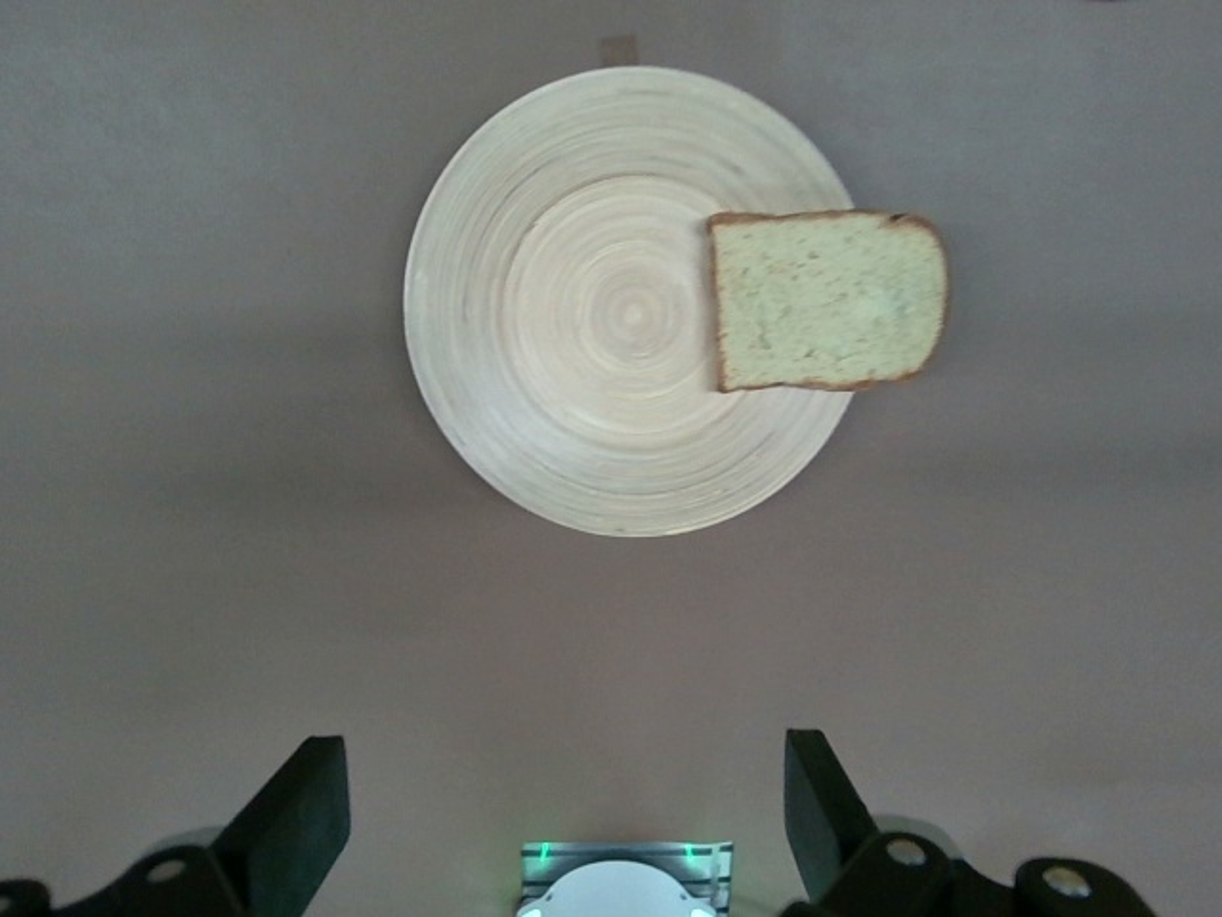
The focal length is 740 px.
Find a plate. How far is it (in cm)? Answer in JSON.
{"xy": [558, 285], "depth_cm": 50.2}
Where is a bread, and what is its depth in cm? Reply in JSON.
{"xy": [833, 297], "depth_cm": 45.8}
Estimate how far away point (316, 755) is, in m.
0.14
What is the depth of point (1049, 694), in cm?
61.8
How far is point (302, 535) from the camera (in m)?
0.57
